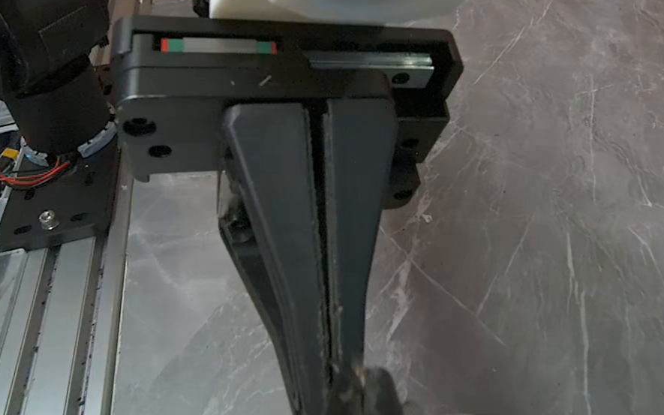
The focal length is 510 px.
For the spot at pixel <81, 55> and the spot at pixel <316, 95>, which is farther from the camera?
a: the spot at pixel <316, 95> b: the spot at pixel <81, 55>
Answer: b
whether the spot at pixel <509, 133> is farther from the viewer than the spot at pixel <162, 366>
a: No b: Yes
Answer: b
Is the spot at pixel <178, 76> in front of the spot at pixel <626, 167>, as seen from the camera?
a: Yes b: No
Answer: a
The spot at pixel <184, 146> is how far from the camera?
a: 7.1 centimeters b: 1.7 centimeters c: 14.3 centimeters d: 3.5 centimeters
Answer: c
